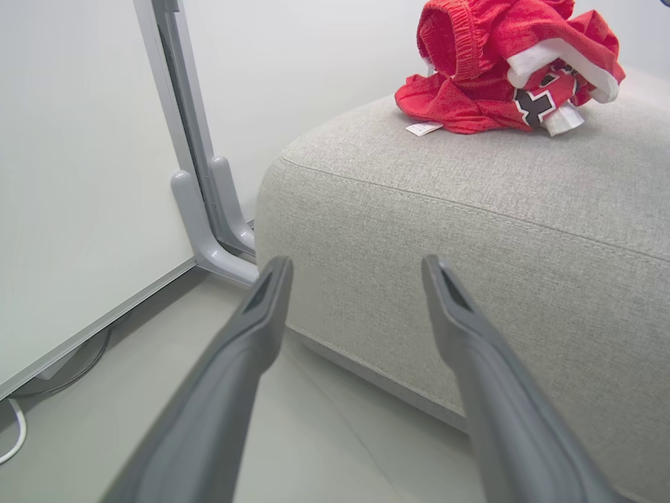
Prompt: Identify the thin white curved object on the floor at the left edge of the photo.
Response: It looks like a white cable.

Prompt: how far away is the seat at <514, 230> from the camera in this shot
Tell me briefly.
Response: The seat at <514, 230> has a depth from the camera of 9.6 inches.

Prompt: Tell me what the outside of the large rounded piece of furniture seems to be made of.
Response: Woven fabric

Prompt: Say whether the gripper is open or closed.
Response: The gripper is open.

